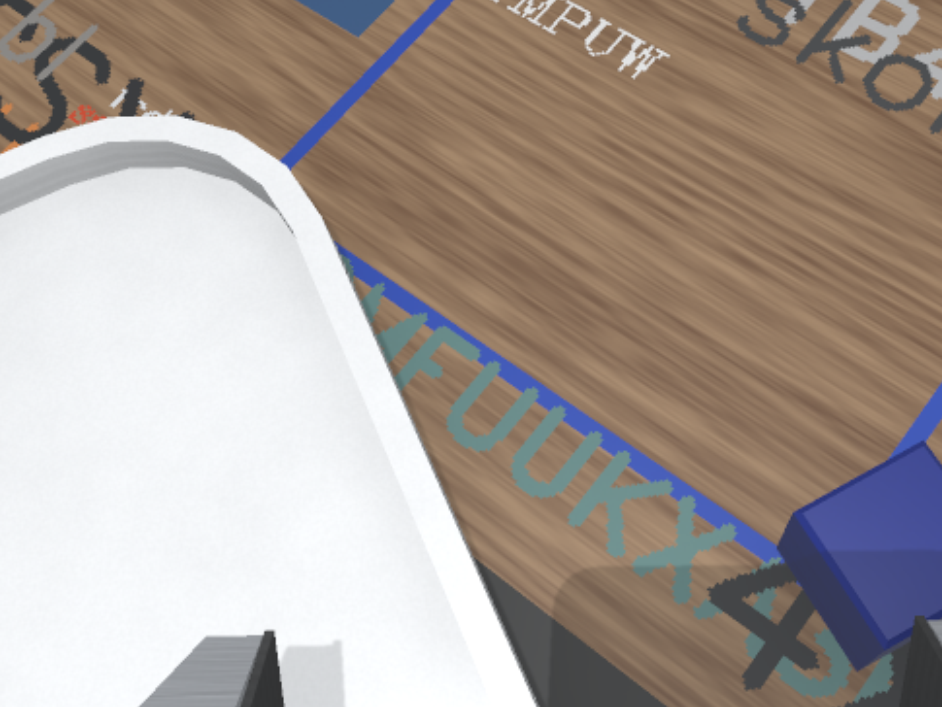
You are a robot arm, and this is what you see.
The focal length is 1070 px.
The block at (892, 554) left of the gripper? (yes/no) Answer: No
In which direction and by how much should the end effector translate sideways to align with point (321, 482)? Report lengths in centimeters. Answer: Looks like 4.6 cm left.
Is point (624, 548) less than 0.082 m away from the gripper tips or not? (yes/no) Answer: Yes
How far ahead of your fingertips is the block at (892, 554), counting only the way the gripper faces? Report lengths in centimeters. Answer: 1.2 cm from the fingertips.
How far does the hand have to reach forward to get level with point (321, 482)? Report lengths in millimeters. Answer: Point (321, 482) is 50 mm ahead.
